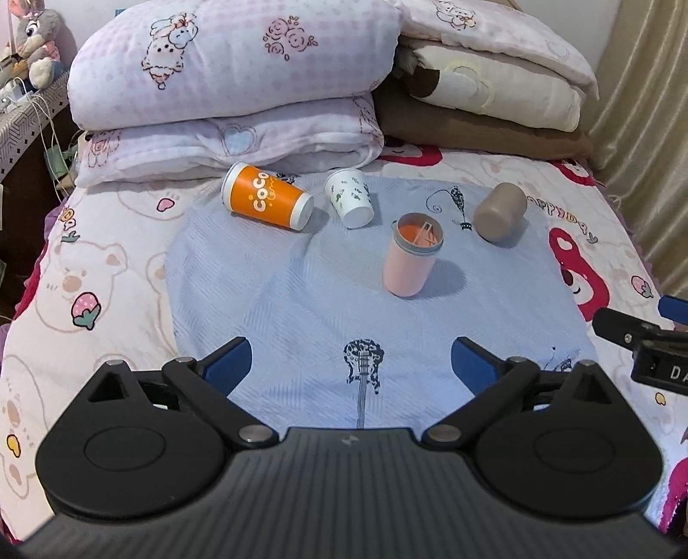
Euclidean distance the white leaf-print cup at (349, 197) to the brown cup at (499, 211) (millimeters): 248
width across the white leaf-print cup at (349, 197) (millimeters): 62
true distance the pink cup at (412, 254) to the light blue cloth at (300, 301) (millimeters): 165
